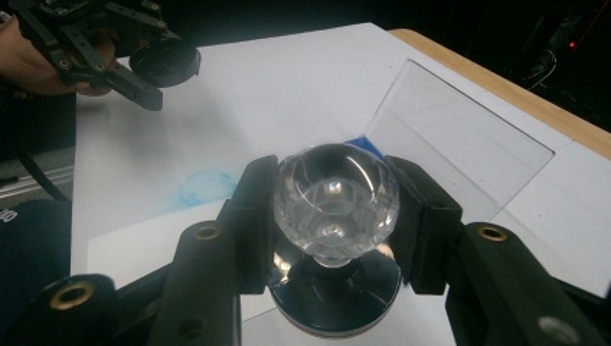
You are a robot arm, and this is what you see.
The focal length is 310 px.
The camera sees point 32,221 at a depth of 280 mm.
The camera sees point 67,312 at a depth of 52 mm.
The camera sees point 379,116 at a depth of 300 mm.
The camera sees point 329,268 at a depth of 89 mm.
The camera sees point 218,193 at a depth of 271 mm.
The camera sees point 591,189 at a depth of 299 mm.
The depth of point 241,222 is 76 mm.
